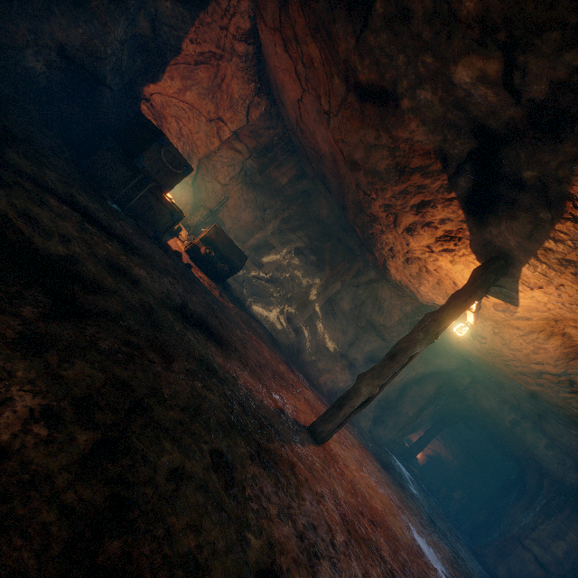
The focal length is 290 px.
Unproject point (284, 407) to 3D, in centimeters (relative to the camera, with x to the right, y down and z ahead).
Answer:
(-9, 210, 511)

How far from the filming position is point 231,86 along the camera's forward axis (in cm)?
868

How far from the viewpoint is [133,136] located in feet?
21.6

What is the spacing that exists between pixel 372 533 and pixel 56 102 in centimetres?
1023

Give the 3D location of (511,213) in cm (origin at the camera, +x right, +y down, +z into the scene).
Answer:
(360, -122, 467)

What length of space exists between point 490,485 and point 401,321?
52.8 feet

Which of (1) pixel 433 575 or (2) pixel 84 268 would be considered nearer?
(2) pixel 84 268

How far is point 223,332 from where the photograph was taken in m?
5.43

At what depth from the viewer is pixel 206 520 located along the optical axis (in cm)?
168

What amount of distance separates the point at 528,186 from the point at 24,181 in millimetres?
6492

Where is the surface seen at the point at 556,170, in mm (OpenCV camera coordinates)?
(3328, -1476, 3592)

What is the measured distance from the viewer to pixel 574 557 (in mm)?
9766

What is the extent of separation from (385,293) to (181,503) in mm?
10646

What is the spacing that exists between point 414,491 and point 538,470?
7178mm

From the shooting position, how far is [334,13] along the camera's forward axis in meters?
4.29

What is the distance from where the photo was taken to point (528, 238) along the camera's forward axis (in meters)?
4.62

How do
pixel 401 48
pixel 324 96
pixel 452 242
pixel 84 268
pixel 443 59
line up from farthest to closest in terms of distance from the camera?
1. pixel 452 242
2. pixel 324 96
3. pixel 401 48
4. pixel 443 59
5. pixel 84 268

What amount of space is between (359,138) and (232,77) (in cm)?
511

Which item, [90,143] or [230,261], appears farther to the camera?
[230,261]

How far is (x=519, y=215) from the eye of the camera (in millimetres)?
4547

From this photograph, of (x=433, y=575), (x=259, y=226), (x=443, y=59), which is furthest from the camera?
(x=259, y=226)

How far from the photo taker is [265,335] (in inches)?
346

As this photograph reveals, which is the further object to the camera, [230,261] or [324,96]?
[230,261]
